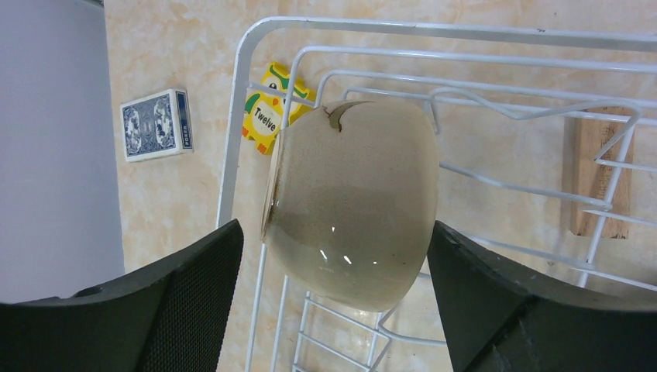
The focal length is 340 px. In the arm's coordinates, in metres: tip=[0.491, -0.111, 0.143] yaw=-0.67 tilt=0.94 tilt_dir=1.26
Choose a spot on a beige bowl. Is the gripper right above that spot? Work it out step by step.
Beige bowl: at (352, 199)
Going straight down, the gripper lands at: (334, 229)
Offset right in the picture ≈ 0.013 m
Offset up in the picture ≈ 0.014 m
Picture right, in the arm's axes = (cos(yaw), sin(yaw)) = (cos(-0.67), sin(-0.67)) = (0.784, -0.621)
Picture up, in the arm's axes = (-sin(yaw), cos(yaw)) = (0.621, 0.784)
Move = offset right × picture right + offset up × picture up = 0.013 × (0.784, -0.621) + 0.014 × (0.621, 0.784) = (0.019, 0.003) m
Target = tip + move = (0.491, -0.111) + (0.019, 0.003) = (0.510, -0.108) m
Length of the move = √(0.019² + 0.003²) = 0.019 m
Lined up (within 0.02 m)? 0.019 < 0.02, so yes
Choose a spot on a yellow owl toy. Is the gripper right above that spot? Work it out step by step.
Yellow owl toy: at (263, 108)
Going straight down, the gripper lands at: (334, 229)
Offset right in the picture ≈ -0.114 m
Offset up in the picture ≈ 0.084 m
Picture right, in the arm's axes = (cos(yaw), sin(yaw)) = (cos(-0.67), sin(-0.67)) = (0.784, -0.621)
Picture up, in the arm's axes = (-sin(yaw), cos(yaw)) = (0.621, 0.784)
Move = offset right × picture right + offset up × picture up = -0.114 × (0.784, -0.621) + 0.084 × (0.621, 0.784) = (-0.037, 0.137) m
Target = tip + move = (0.491, -0.111) + (-0.037, 0.137) = (0.454, 0.026) m
Length of the move = √((-0.037)² + 0.137²) = 0.142 m
Lined up (within 0.02 m)? 0.142 ≥ 0.02, so no
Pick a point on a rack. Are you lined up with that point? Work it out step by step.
Rack: at (452, 93)
Going straight down, the gripper lands at: (334, 229)
Offset right in the picture ≈ 0.038 m
Offset up in the picture ≈ 0.085 m
Picture right, in the arm's axes = (cos(yaw), sin(yaw)) = (cos(-0.67), sin(-0.67)) = (0.784, -0.621)
Picture up, in the arm's axes = (-sin(yaw), cos(yaw)) = (0.621, 0.784)
Move = offset right × picture right + offset up × picture up = 0.038 × (0.784, -0.621) + 0.085 × (0.621, 0.784) = (0.083, 0.043) m
Target = tip + move = (0.491, -0.111) + (0.083, 0.043) = (0.574, -0.068) m
Length of the move = √(0.083² + 0.043²) = 0.093 m
Lined up (within 0.02 m)? 0.093 ≥ 0.02, so no
